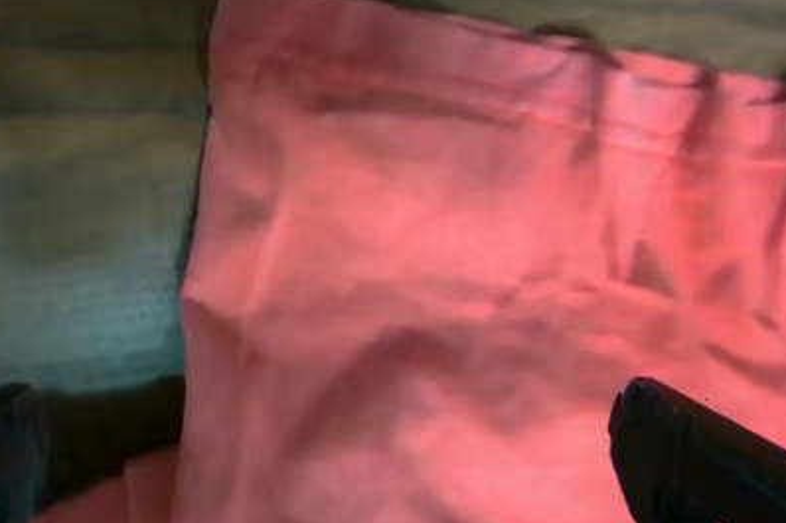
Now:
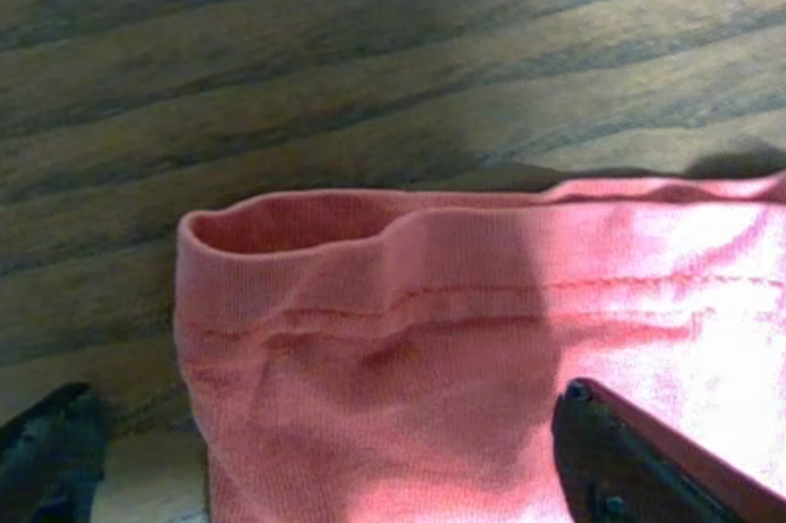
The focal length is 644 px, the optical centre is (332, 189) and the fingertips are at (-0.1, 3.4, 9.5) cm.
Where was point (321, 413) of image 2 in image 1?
[285, 116]
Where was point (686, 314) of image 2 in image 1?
[514, 114]
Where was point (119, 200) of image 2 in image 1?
out of view
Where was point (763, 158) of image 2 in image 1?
[579, 35]
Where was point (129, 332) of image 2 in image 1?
[169, 45]
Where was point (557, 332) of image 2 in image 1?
[436, 107]
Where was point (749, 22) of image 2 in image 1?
out of view
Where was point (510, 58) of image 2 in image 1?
out of view
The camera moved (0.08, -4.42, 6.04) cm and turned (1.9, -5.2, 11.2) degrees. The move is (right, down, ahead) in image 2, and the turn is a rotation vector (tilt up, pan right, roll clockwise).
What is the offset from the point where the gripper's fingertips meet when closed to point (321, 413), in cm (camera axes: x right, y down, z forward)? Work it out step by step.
Same point in image 1: (285, 116)
Lens distortion: small
With the camera's turn undone = (285, 116) rotated by (-1.9, 5.2, -11.2) degrees = (332, 142)
Shift in y = 142 − 413 = -271 px
Pixels from centre = 142 − 189 = -47 px
Depth = (focal length × move down − pixels from centre × move ahead) / shift = (644 × (-4.42) − (-47) × 6.04) / (-271) = (-2846.48 − (-283.88)) / (-271) = -2562.6 / (-271) = 9.5 cm
Right of the camera = (x − centre x) × depth / focal length = (321 − 332) × 9.5 / 644 = -0.2 cm
Down from the camera = (y − centre y) × depth / focal length = (413 − 189) × 9.5 / 644 = 3.3 cm
From the fingertips = (right, down, depth) − fingertips = (-0.2, 3.3, 9.5) − (-0.1, 3.4, 9.5) = (-0.1, -0.1, 0.0) cm
Would the fingertips close on that exact spot? yes
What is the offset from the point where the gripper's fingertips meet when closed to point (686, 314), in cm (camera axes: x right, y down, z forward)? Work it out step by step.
Same point in image 1: (514, 114)
Lens distortion: small
With the camera's turn undone = (514, 114) rotated by (-1.9, 5.2, -11.2) degrees = (561, 93)
Shift in y = 93 − 314 = -221 px
Pixels from centre = 93 − 189 = -96 px
Depth = (focal length × move down − pixels from centre × move ahead) / shift = (644 × (-4.42) − (-96) × 6.04) / (-221) = (-2846.48 − (-579.84)) / (-221) = -2266.64 / (-221) = 10.3 cm
Right of the camera = (x − centre x) × depth / focal length = (686 − 332) × 10.3 / 644 = 5.7 cm
Down from the camera = (y − centre y) × depth / focal length = (314 − 189) × 10.3 / 644 = 2.0 cm
From the fingertips = (right, down, depth) − fingertips = (5.7, 2.0, 10.3) − (-0.1, 3.4, 9.5) = (5.8, -1.4, 0.8) cm
Would the fingertips close on that exact spot? no
